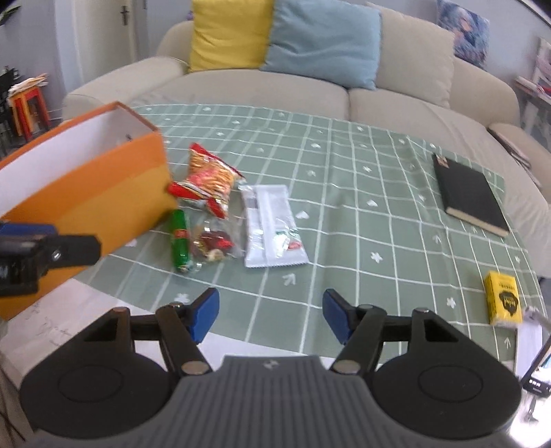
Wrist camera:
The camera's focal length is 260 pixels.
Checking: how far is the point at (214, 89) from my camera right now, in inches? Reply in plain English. From the viewpoint of this photo, the point at (214, 89) is 27.1 inches away.
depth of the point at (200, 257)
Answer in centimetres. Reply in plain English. Measured from the camera, the point at (200, 257) is 24.9 centimetres away.
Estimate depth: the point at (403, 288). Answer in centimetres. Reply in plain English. The z-distance from the camera to the point at (403, 288) is 24.7 centimetres.
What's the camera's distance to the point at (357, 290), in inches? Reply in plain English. Along the camera's viewing axis, the point at (357, 290) is 9.7 inches out.
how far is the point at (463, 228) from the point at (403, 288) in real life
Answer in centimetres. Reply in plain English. Measured in 3D, the distance from the point at (403, 288) to the point at (463, 228) is 17.9 centimetres.
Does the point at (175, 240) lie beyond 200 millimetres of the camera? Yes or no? Yes.
